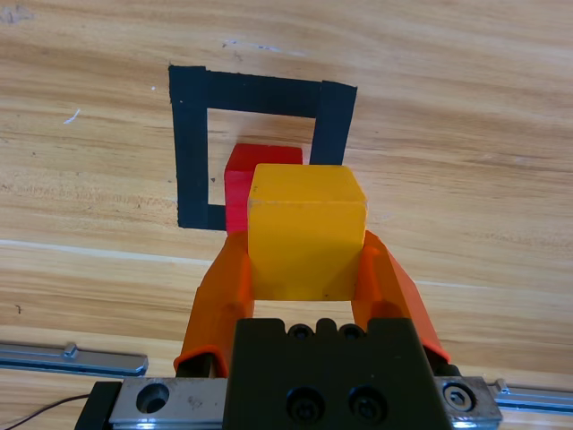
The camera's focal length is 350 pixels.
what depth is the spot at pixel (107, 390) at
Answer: 7.9 cm.
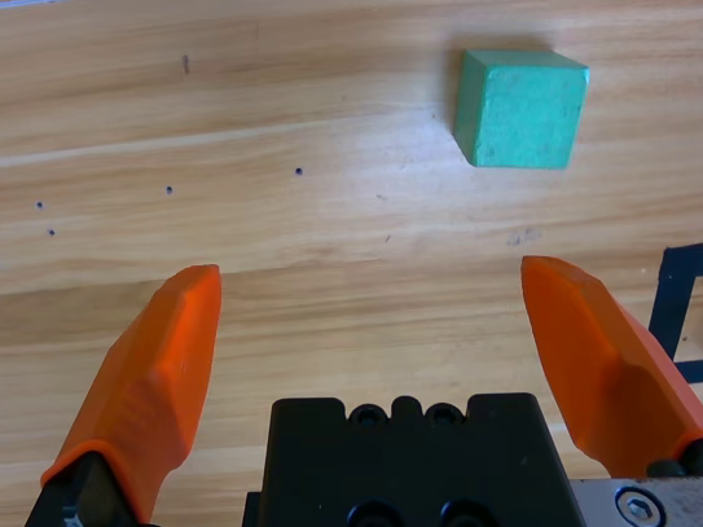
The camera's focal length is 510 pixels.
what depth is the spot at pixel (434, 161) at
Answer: 24.9 cm.
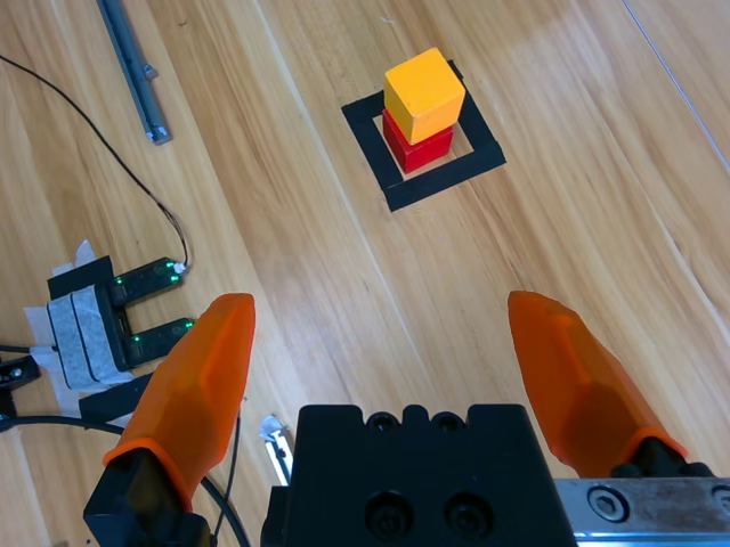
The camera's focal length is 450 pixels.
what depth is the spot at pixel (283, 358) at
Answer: 35.0 cm.
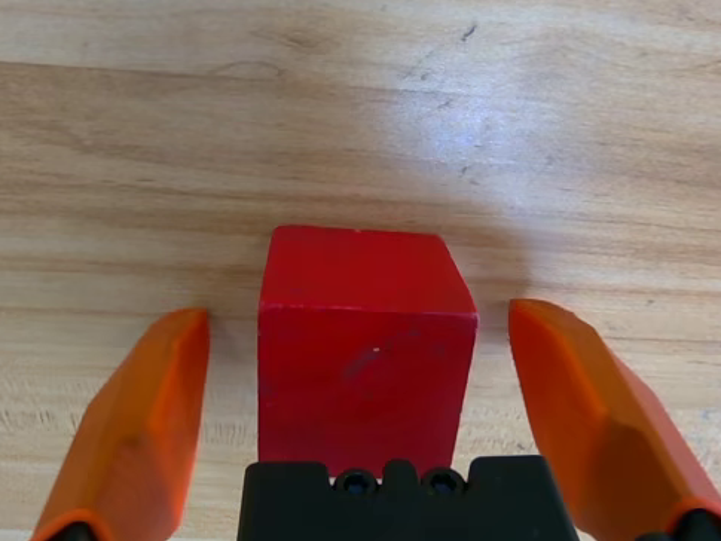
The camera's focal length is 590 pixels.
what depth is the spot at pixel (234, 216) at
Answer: 13.7 cm.
